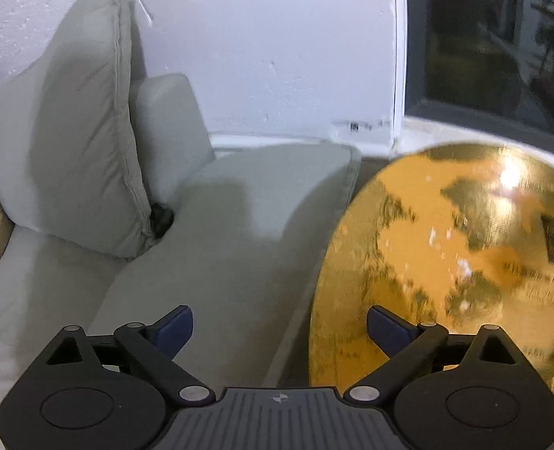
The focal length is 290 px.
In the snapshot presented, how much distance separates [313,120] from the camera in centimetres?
44.0

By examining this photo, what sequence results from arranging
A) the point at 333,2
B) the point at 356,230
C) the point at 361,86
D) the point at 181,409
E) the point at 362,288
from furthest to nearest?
the point at 361,86 > the point at 333,2 > the point at 356,230 > the point at 362,288 > the point at 181,409

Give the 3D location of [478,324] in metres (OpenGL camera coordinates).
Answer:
(0.117, -0.057, -0.132)

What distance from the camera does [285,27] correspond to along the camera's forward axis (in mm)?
335

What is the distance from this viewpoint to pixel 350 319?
0.497 feet

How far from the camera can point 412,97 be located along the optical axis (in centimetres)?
44.0

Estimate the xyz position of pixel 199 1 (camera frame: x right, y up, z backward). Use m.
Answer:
(-0.117, 0.339, -0.331)

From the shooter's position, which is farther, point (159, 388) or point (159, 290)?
point (159, 290)

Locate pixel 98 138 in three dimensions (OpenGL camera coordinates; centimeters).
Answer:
(-22.7, 11.2, -30.9)

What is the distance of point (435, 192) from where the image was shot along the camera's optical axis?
19.3cm

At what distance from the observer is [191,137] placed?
49.1 cm

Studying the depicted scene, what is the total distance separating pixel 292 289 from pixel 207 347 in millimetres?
98

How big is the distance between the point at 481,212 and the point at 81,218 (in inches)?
20.41

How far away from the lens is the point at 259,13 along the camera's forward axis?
0.328 metres

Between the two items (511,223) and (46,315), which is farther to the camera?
(46,315)

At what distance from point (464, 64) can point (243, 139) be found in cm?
43.1

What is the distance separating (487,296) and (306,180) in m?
0.256

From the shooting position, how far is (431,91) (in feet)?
1.405

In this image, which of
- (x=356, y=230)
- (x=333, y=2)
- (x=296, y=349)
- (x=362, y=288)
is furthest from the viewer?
(x=333, y=2)

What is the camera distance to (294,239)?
0.305 meters

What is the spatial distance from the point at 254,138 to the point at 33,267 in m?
0.561

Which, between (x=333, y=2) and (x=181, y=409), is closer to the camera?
(x=181, y=409)

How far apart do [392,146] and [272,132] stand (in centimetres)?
20.4
